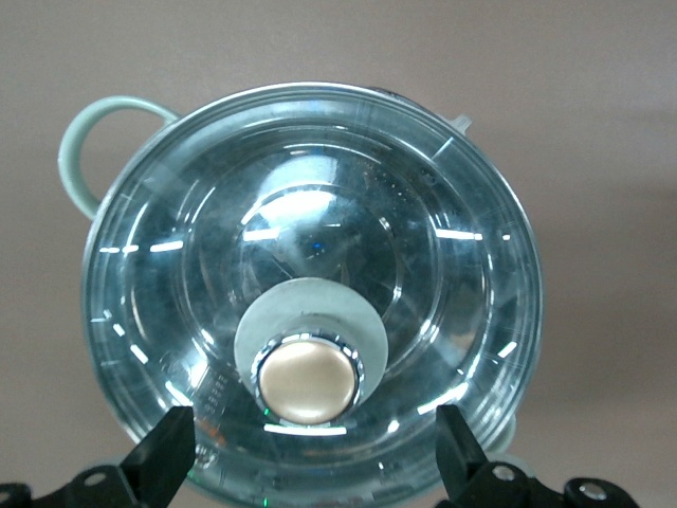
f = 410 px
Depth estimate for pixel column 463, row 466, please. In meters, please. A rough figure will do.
0.11
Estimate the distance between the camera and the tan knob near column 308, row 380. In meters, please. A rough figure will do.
0.16
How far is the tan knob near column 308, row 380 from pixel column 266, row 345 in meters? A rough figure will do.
0.02
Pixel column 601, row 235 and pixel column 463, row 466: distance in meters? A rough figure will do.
0.32
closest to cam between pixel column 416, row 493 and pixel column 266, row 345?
pixel column 266, row 345
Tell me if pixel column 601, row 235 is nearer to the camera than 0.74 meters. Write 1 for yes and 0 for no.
1
